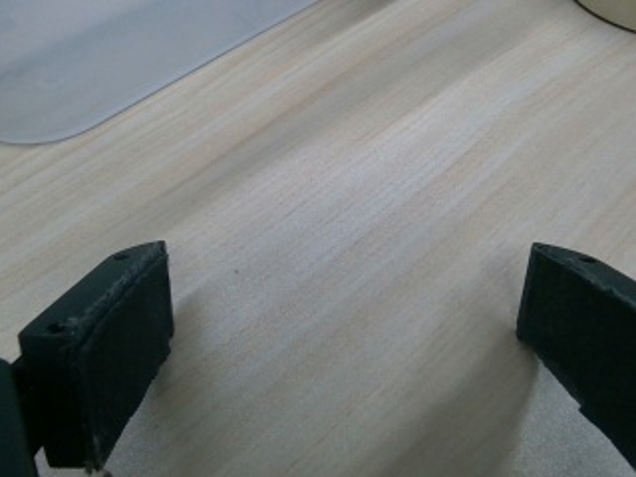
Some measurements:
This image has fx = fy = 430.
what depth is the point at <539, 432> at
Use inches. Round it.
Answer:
Roughly 4 in.
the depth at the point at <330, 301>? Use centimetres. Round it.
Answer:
11 cm or so.
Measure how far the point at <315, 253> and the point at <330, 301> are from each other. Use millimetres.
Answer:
Close to 14 mm.
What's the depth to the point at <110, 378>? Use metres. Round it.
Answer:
About 0.06 m.
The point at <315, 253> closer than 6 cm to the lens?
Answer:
No
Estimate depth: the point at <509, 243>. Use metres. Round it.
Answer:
The depth is 0.12 m.
